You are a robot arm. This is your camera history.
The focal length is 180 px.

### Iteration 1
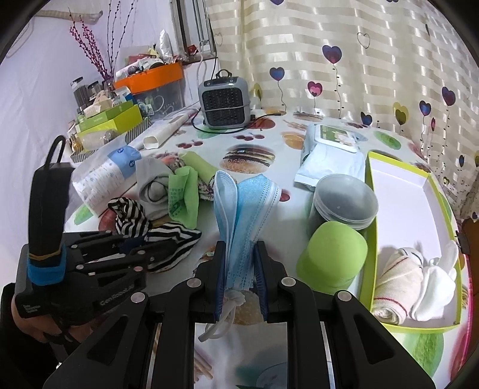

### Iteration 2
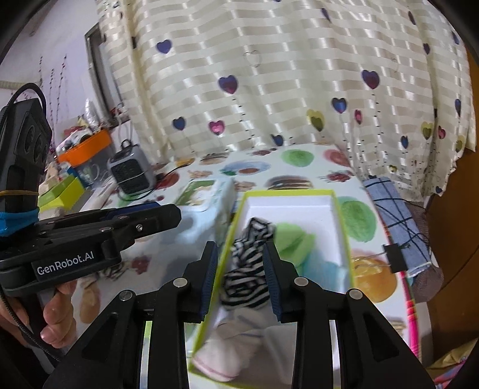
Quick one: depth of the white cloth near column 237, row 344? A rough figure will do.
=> 0.12 m
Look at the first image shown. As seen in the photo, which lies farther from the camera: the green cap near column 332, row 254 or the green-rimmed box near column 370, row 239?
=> the green-rimmed box
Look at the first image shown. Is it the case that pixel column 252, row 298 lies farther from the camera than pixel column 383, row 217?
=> no
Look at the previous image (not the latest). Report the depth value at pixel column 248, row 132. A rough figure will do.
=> 0.41 m
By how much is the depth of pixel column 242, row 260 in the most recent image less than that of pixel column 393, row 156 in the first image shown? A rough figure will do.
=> 0.09 m
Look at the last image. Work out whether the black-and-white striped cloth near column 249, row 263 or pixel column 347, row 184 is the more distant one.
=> pixel column 347, row 184
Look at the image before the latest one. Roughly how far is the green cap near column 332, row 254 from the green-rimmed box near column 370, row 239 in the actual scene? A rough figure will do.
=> 0.09 m
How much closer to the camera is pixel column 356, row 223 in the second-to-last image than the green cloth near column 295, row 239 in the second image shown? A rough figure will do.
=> 0.07 m
